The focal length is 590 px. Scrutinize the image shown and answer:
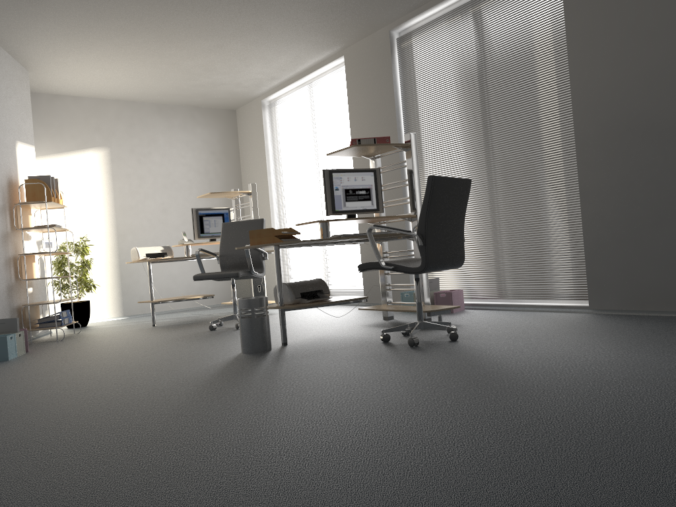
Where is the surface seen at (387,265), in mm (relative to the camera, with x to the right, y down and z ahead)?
(320, 78, 3763)

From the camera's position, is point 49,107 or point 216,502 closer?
point 216,502

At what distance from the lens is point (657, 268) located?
13.5 feet

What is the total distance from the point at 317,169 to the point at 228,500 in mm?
6420

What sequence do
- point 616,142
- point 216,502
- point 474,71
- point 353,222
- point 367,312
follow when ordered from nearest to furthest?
point 216,502, point 616,142, point 353,222, point 474,71, point 367,312

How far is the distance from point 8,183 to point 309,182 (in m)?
3.58

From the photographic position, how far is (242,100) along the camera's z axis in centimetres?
856

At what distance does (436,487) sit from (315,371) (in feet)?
5.49

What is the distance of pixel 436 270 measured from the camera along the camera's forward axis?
3.74 m

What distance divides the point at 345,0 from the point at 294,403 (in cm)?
427

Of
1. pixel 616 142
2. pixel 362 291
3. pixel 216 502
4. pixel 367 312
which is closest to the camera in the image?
pixel 216 502

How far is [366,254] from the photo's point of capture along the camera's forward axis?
6734 millimetres

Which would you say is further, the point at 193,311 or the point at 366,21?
the point at 193,311

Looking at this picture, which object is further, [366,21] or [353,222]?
[366,21]

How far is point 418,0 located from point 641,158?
105 inches

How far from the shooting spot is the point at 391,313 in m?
5.21

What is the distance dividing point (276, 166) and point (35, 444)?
6619mm

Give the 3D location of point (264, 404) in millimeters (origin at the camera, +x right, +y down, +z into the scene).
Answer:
(-315, 645, 2504)

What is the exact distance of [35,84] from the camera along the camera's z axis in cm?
711

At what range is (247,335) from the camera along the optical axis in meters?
3.93

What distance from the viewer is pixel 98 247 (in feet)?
25.6

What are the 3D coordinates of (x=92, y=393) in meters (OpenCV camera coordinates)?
(-1.27, 0.73, 3.03)

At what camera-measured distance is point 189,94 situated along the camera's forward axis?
26.4ft
